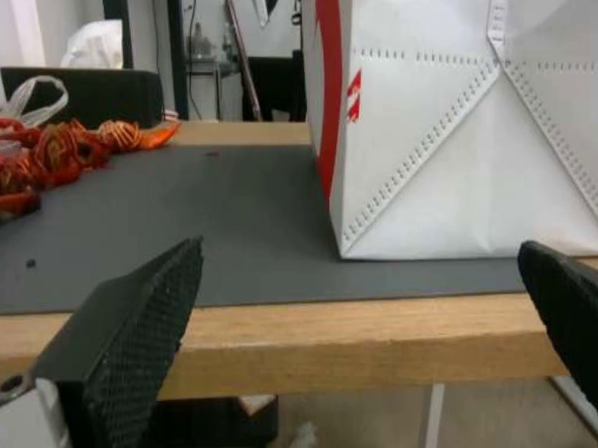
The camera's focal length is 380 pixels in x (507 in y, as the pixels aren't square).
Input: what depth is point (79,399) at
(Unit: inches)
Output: 2.8
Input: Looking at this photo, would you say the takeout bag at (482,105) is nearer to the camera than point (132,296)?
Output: Nope.
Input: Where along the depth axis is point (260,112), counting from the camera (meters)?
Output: 2.752
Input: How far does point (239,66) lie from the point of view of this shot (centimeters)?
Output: 263.5
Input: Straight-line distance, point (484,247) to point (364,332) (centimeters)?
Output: 10.8
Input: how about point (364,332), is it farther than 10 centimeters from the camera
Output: Yep.
